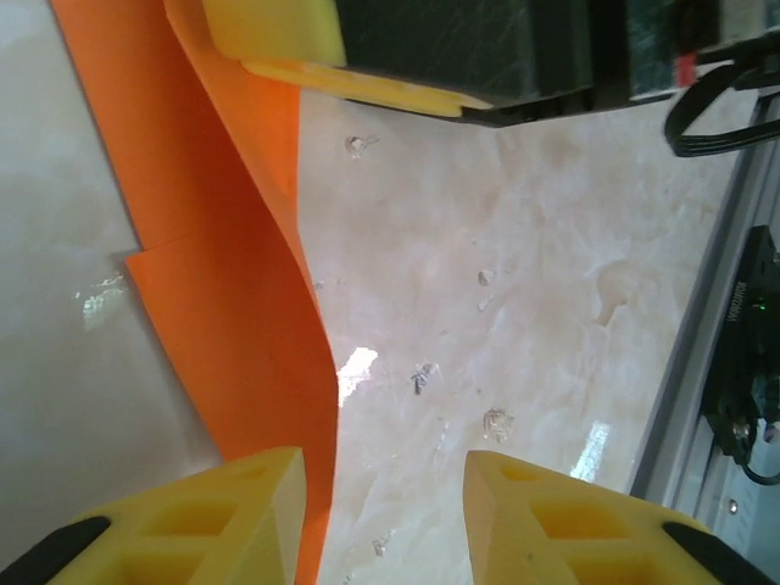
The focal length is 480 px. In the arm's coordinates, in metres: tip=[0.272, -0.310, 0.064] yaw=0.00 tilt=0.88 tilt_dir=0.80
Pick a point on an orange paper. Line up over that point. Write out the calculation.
Orange paper: at (223, 280)
Going straight down, the gripper lands at: (281, 443)
Gap right in the image ~ -0.017 m
Gap up in the image ~ 0.041 m
Image right, in the arm's axes = (cos(yaw), sin(yaw)) = (cos(0.00), sin(0.00)) = (1.000, 0.000)
Image up, in the arm's axes = (-sin(yaw), cos(yaw)) = (0.000, 1.000)
Move = gap right * image right + gap up * image up = -0.017 * (1.000, 0.000) + 0.041 * (0.000, 1.000) = (-0.017, 0.041) m
New position = tip + move = (0.272, -0.310) + (-0.017, 0.041) = (0.255, -0.269) m
Length of the move = sqrt((-0.017)**2 + 0.041**2) = 0.044 m
Lined up to begin with (within 0.02 m)? 0.044 >= 0.02, so no
